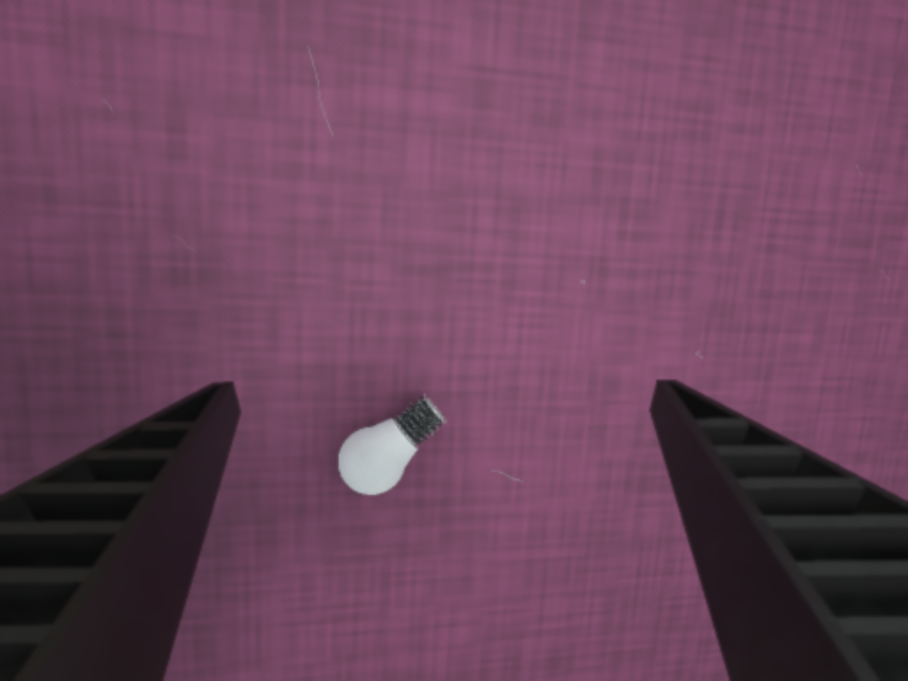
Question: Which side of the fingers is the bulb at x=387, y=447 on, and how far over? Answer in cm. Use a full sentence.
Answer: I need to move sideways to line up with the bulb at x=387, y=447, and the move is 2.5 centimetres left.

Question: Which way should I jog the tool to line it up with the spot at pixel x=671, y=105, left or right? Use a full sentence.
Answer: Measured against the claw, the spot at pixel x=671, y=105 lies right.

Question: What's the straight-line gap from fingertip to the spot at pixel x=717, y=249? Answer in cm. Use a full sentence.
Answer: Measured at the fingertips, my distance to the spot at pixel x=717, y=249 is 23.4 centimetres.

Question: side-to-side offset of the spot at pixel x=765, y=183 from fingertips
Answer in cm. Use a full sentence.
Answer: The left/right displacement of the spot at pixel x=765, y=183 relative to the tool tip is 15.1 centimetres right.

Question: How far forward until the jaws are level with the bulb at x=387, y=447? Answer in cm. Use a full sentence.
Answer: To be level with the bulb at x=387, y=447, the gripper must still advance 10.3 centimetres.

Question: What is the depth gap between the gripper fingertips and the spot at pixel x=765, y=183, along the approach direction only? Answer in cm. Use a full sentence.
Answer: Projected onto the approach axis, the distance from the fingertips to the spot at pixel x=765, y=183 comes to 20.0 centimetres.

